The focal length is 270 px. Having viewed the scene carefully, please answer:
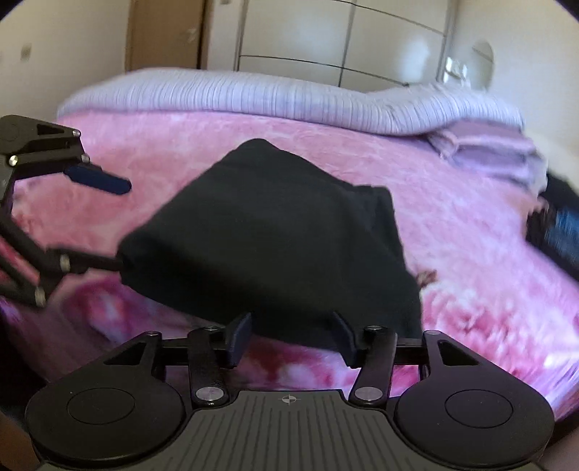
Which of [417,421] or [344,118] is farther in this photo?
[344,118]

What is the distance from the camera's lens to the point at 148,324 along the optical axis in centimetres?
19.5

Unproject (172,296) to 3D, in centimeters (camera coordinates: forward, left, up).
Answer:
(19.0, 9.2, -3.5)

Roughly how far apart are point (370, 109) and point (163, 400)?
3.017ft

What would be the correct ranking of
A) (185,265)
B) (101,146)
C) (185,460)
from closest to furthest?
(185,460) → (185,265) → (101,146)

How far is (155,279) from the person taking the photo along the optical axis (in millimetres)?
188

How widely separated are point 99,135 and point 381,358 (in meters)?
0.959

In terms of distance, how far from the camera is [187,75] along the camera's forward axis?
2.644 feet

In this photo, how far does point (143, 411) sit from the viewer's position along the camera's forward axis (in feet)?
0.147

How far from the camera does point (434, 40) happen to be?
1.397m

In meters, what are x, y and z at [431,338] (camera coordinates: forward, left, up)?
(0.085, -0.050, -0.032)

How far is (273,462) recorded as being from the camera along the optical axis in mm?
36

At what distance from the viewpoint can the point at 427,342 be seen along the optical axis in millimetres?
82

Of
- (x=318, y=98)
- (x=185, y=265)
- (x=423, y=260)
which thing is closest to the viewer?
(x=185, y=265)

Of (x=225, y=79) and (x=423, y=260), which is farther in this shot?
(x=225, y=79)

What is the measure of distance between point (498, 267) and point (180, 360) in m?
0.438

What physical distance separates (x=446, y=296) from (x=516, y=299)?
0.481 feet

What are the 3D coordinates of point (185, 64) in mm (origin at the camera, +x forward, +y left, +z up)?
(1700, 888, 1543)

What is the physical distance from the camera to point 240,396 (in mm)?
57

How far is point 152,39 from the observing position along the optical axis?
153.0 cm

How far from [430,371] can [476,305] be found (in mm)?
262

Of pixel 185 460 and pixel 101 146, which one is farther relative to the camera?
pixel 101 146

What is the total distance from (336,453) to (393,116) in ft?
3.050
